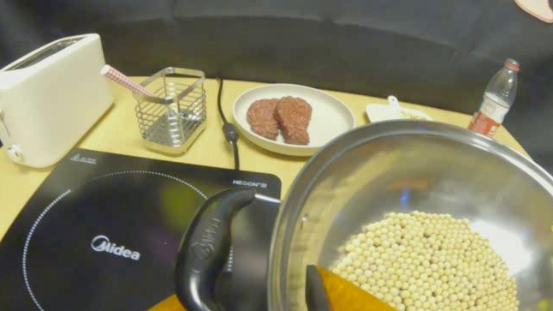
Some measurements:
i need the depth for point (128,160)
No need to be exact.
30 centimetres
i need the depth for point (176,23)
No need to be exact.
48 centimetres
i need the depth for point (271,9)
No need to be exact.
47 centimetres
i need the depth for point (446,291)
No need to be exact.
15 centimetres
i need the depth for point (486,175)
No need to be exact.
20 centimetres
